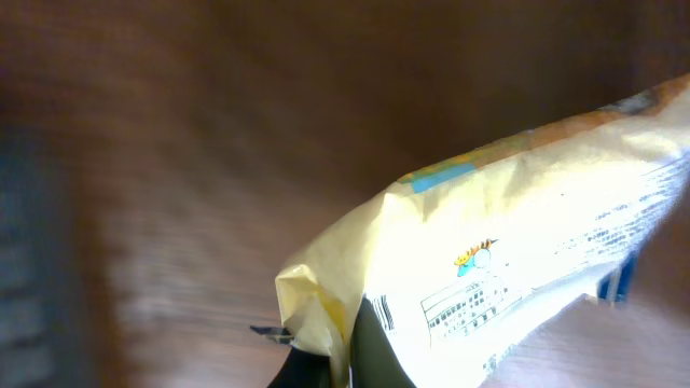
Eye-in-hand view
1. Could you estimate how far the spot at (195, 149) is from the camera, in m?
0.210 metres.
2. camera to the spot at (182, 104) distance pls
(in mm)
201 millimetres.
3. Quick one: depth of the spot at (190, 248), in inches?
9.2 inches.
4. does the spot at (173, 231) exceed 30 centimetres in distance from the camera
No.
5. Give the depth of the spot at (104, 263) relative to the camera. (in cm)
24.7 centimetres.
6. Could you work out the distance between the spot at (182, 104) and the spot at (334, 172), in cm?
9.6 centimetres.
